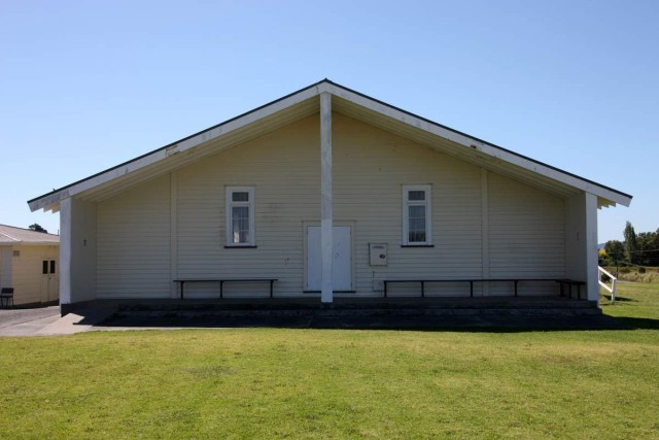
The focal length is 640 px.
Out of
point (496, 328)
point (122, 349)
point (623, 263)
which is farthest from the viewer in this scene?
point (623, 263)

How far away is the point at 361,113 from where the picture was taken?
16812 millimetres

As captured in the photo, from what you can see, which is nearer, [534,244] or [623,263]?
[534,244]

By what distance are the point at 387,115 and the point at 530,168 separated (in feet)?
12.0

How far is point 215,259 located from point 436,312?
622 centimetres

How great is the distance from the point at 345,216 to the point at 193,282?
14.9ft

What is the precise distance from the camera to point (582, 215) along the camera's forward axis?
51.7ft

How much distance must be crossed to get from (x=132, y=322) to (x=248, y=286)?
3.85 m

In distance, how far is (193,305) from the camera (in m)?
15.2

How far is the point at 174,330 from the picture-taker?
12.6 meters

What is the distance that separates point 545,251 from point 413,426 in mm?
12764

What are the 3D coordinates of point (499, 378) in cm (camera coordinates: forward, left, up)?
(756, -203, -189)

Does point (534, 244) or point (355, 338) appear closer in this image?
point (355, 338)

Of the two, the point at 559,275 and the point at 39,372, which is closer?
the point at 39,372

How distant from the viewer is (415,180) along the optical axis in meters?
17.4

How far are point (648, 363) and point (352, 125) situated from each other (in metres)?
10.6

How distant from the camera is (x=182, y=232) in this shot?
1741cm

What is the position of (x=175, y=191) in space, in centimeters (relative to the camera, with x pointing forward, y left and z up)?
(1741, 422, 79)

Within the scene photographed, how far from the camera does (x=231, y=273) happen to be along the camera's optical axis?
57.0ft

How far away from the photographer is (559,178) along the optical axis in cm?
1516

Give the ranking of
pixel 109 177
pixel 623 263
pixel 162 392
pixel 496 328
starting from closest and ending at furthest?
pixel 162 392
pixel 496 328
pixel 109 177
pixel 623 263

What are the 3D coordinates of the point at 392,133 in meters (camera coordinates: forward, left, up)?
(17.36, -1.73, 2.36)

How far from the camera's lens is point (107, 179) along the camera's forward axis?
50.5ft
